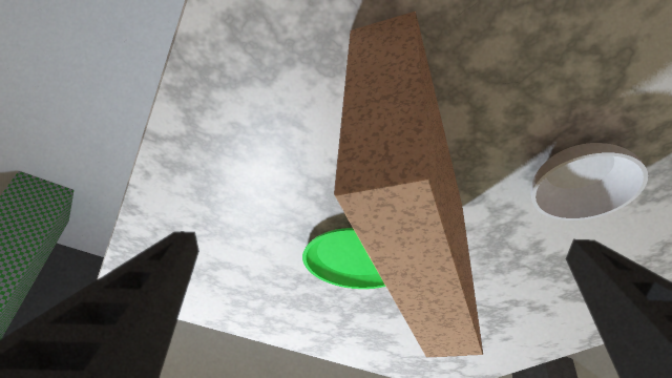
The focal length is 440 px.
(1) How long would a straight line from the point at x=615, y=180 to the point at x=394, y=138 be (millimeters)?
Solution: ~300 mm
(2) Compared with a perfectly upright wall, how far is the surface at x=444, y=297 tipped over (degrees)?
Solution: ~90°
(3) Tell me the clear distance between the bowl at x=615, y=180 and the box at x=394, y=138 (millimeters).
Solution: ~66 mm
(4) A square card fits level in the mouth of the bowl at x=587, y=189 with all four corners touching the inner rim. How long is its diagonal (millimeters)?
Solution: ~89 mm
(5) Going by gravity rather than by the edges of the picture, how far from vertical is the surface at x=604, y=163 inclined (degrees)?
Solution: ~90°
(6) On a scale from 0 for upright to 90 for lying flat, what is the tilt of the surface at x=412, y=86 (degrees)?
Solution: ~0°
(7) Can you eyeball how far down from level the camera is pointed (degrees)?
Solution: ~40°
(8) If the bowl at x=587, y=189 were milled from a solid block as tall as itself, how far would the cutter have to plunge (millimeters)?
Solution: ~27 mm
